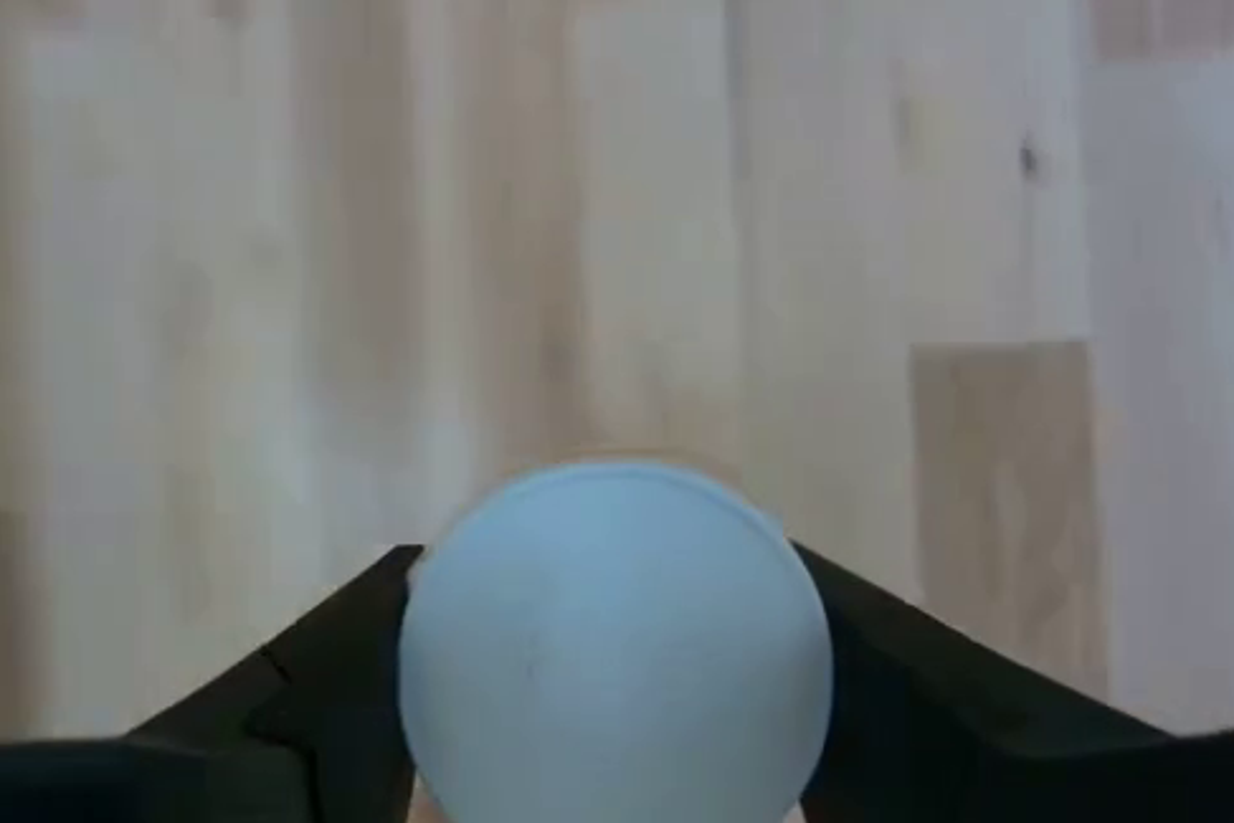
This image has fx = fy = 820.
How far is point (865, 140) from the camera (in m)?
0.225
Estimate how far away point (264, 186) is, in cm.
24.7
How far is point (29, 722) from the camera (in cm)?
25.6
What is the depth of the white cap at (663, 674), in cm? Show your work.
Actual size ~ 4.4 cm
Edge pixels: (401, 674), (829, 674)
Size in pixels = 829 - 401 = 428 px
Distance = focal length * actual size / size in pixels = 820 * 4.4 / 428 = 8.4 cm
